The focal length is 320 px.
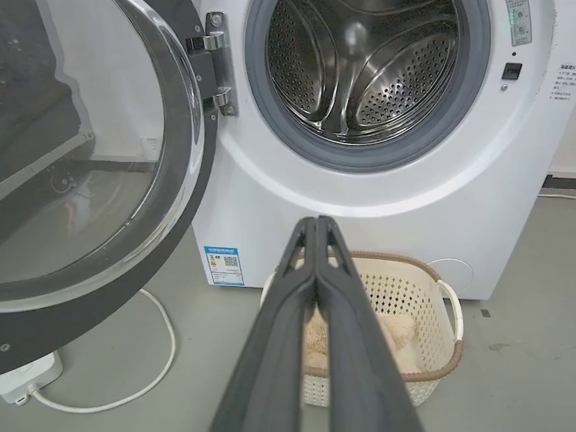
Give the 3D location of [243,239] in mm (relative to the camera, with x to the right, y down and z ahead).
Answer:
(-86, 46, 640)

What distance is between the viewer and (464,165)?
1.617 ft

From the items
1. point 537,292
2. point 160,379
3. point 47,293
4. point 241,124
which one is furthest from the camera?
point 537,292

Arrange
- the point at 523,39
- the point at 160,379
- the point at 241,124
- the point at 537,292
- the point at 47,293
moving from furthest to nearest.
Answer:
the point at 537,292, the point at 160,379, the point at 241,124, the point at 523,39, the point at 47,293

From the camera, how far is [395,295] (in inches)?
24.55

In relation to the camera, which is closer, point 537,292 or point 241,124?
point 241,124

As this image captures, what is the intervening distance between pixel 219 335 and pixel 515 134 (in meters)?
0.634

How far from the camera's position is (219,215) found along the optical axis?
616mm

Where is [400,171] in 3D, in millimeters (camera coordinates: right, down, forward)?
(187, -75, 521)

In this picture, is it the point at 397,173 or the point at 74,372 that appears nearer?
the point at 397,173

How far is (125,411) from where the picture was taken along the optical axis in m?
0.563

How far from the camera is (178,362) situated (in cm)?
62.4

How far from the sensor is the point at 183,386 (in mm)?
588

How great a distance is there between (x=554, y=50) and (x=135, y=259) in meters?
0.557

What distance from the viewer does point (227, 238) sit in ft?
2.121

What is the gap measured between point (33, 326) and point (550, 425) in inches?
28.71

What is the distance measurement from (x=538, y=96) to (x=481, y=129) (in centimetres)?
8.4

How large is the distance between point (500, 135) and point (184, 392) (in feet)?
2.204

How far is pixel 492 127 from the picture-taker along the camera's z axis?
454mm

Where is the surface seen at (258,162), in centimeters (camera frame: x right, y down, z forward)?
(-5.0, -9.1, 55.7)

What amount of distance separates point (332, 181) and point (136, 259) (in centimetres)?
33.1

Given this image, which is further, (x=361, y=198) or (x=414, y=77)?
(x=414, y=77)

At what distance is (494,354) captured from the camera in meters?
0.577
